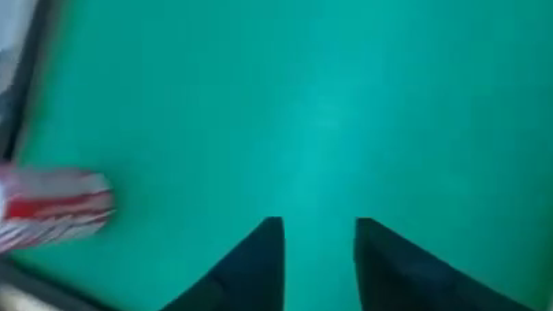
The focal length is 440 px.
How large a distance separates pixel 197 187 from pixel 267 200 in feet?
0.203

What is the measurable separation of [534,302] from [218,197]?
248mm

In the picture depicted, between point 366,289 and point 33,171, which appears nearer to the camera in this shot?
point 366,289

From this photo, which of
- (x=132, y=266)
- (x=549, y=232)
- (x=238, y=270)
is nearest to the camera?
(x=238, y=270)

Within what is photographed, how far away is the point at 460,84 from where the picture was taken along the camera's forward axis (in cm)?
33.3

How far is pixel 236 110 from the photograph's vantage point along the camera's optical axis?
372mm

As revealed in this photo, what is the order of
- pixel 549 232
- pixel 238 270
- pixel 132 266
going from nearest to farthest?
1. pixel 238 270
2. pixel 549 232
3. pixel 132 266

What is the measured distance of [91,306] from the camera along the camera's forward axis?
1.253ft

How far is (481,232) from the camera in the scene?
0.320 metres

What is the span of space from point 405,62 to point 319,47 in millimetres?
69

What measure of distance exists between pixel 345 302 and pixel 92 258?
22.3 centimetres

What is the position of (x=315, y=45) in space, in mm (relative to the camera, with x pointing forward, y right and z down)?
(361, 32, -89)

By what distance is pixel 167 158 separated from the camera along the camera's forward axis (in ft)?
1.256

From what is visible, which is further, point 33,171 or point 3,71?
point 3,71

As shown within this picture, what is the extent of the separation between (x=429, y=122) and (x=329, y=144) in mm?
77

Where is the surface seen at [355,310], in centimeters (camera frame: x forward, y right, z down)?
(33.5, 6.0, 11.8)

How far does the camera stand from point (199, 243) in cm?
36.9

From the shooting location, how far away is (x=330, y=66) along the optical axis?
35.7 cm

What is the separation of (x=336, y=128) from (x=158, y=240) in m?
0.178

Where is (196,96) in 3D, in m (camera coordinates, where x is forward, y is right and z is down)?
(0.382, -0.069, -0.050)

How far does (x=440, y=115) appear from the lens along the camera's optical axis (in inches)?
13.15

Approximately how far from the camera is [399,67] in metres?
0.344
